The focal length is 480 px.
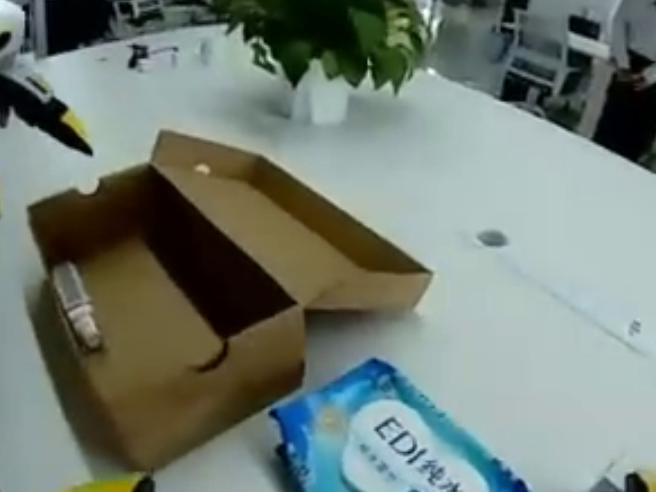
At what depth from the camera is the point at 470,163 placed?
773 millimetres

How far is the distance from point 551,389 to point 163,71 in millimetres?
1203

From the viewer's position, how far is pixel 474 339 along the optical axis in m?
0.43

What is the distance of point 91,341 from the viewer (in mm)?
380

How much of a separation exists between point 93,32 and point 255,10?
2287mm

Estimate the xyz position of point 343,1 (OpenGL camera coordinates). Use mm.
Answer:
(16, 401, -705)

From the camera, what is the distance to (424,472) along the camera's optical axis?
0.28 metres

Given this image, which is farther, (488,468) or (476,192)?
(476,192)

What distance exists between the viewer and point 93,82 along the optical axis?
3.676 ft

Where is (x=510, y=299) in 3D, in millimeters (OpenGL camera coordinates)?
(197, -56, -484)

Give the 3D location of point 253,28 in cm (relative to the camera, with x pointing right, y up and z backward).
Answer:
(-13.7, 37.7, -75.9)

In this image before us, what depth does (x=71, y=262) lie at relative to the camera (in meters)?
0.48

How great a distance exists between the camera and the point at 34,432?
0.32 meters

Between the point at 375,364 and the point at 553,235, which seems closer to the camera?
the point at 375,364

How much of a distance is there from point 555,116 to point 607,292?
121.75 inches

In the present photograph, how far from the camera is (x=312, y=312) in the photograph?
45.2 cm

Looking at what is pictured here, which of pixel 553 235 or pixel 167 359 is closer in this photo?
pixel 167 359

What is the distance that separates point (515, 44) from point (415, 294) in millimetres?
3301

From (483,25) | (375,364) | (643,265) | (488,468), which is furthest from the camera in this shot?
(483,25)

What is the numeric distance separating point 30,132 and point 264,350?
2.750 feet

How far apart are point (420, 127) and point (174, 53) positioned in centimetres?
76.0

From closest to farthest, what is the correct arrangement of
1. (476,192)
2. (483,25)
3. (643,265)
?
(643,265)
(476,192)
(483,25)

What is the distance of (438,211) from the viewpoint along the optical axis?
2.064 ft
